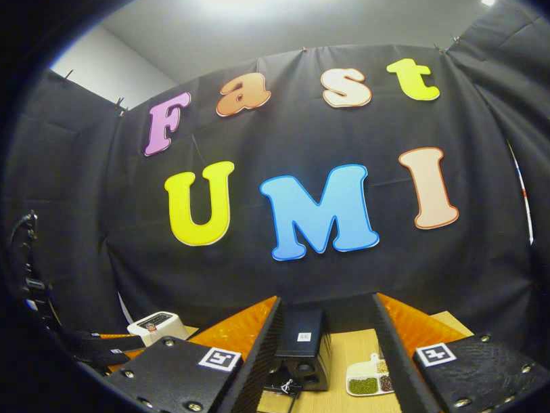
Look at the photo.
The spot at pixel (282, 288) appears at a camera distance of 64.9 centimeters.
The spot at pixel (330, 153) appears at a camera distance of 66.0 centimeters.
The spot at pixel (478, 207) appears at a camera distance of 49.2 centimeters.
